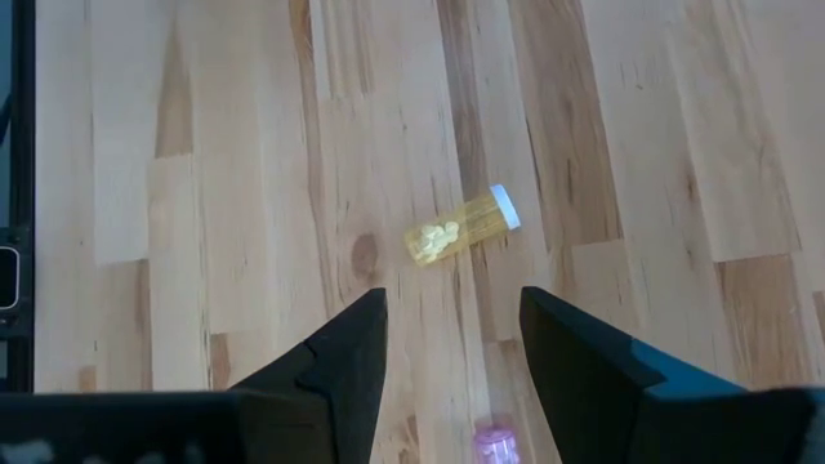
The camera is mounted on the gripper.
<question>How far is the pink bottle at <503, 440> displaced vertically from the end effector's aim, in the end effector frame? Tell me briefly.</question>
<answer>Offset is 5.4 inches down.</answer>
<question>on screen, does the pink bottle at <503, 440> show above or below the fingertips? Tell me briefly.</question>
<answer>In the picture, the pink bottle at <503, 440> is below the fingertips.</answer>
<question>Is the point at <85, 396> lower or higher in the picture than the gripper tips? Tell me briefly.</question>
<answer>In the picture, the point at <85, 396> appears lower than the gripper tips.</answer>
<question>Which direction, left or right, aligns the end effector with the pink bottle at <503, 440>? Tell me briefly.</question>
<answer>My answer: right.</answer>
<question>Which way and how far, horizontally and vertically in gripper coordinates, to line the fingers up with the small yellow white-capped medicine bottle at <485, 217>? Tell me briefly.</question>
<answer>Go 1.1 inches to the right and 0.9 inches down.</answer>
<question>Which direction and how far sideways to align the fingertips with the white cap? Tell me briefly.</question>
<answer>About 1.3 inches to the right.</answer>
